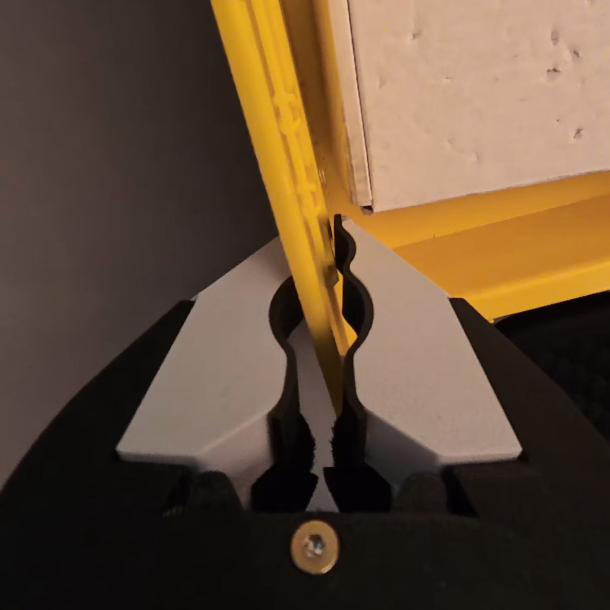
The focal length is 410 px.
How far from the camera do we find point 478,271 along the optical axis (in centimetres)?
17.7

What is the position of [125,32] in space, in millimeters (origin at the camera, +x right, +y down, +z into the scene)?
(-66, -102, 148)

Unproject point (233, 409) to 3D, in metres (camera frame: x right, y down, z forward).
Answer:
(-0.012, 0.017, 0.075)

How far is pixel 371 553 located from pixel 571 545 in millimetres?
27

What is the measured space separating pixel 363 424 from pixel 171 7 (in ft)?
0.52

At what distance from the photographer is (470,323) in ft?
0.29

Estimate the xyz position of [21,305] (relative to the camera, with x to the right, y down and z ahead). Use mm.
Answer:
(-135, -2, 208)

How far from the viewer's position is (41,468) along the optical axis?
0.07m

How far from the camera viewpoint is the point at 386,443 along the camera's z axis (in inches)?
2.80

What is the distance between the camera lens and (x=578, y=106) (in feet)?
0.42

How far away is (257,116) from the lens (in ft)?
0.28

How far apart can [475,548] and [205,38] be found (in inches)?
6.84

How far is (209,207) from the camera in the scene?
7.36 inches

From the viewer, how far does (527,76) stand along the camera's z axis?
12.1 cm

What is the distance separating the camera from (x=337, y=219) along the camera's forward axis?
13.5 centimetres

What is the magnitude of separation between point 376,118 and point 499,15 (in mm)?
46
